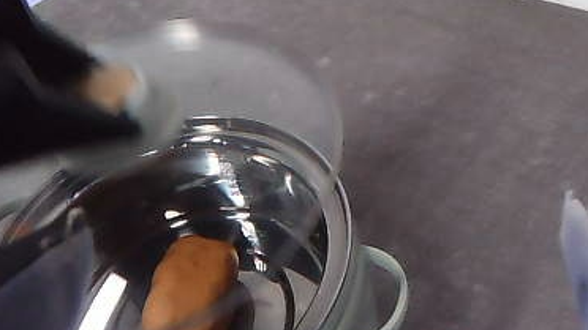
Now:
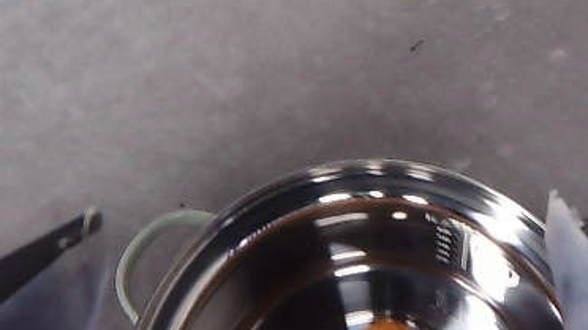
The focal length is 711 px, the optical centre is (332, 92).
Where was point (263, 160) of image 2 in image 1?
hidden
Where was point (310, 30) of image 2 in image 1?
hidden
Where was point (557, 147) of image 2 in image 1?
[329, 121]
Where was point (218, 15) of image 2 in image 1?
hidden
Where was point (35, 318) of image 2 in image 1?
on the gripper
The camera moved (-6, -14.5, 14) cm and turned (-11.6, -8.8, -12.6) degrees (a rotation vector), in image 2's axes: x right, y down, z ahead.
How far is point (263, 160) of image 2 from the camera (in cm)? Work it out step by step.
In image 1: hidden, so can't triangulate
Depth by eye ≈ 57.3 cm
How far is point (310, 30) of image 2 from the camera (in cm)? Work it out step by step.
In image 1: hidden, so can't triangulate
Depth by eye ≈ 65.7 cm
